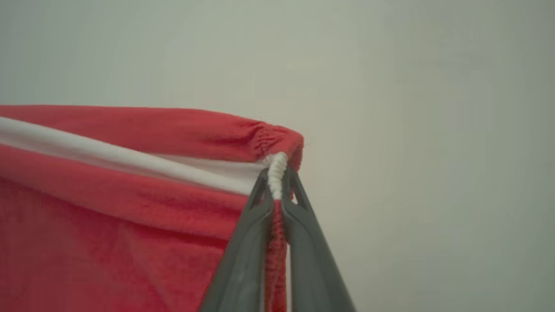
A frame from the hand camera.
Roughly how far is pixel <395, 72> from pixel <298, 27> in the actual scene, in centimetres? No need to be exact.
16 cm or so.
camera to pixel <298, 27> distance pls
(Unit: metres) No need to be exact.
That's 0.36 m.
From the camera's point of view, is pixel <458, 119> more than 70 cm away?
no
